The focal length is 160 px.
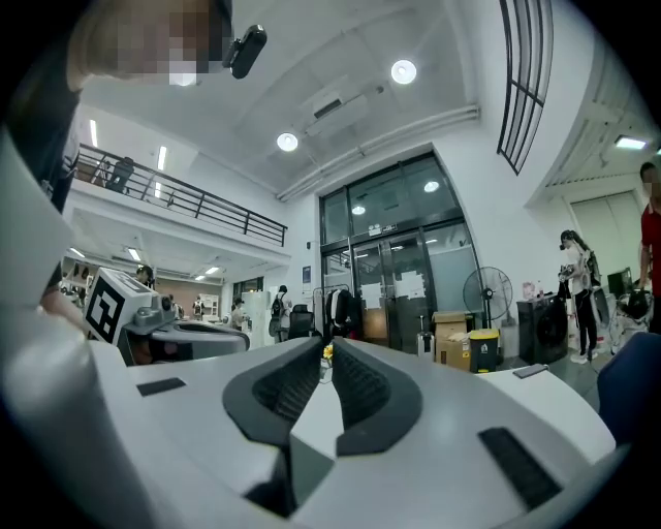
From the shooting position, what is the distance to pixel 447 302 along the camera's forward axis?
8.121ft

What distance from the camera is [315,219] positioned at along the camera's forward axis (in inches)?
177.32

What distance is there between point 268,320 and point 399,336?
3.471 metres

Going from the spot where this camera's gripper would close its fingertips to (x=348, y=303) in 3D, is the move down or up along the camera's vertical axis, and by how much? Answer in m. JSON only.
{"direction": "down", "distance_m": 0.820}

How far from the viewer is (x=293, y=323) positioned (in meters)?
2.845

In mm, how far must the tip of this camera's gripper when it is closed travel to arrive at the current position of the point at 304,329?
2958

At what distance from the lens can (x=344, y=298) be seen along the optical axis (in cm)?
318.8

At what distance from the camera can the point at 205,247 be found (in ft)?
9.727

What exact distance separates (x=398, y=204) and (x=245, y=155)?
4475 millimetres

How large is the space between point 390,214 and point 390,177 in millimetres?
1131

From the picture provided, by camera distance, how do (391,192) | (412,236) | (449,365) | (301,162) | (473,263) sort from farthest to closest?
(301,162) → (391,192) → (412,236) → (473,263) → (449,365)

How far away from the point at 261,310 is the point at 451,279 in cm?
483.8

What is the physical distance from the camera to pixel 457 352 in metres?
1.569

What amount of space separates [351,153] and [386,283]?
3.349m

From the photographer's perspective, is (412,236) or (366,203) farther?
(366,203)

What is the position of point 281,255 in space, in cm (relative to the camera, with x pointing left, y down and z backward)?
(146.1, -17.2, -450.0)

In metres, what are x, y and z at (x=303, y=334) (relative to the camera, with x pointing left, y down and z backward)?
(0.509, 1.343, -2.701)

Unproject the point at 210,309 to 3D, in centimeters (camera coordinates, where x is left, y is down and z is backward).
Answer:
(536.1, 213.5, -576.7)

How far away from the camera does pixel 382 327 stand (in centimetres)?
308.0

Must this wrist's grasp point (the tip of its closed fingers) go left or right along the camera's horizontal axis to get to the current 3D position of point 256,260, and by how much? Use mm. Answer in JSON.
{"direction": "left", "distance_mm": 2154}

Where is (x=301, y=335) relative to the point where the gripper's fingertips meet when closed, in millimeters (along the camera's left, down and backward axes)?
(539, 1306, -2581)

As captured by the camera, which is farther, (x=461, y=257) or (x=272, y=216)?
(x=272, y=216)

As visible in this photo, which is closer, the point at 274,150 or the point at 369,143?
the point at 369,143

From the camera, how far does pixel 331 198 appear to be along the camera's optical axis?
15.712ft

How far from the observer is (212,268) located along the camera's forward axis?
4.323 meters

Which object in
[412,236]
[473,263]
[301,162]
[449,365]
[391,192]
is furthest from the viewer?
[301,162]

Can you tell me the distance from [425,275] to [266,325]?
167.29 inches
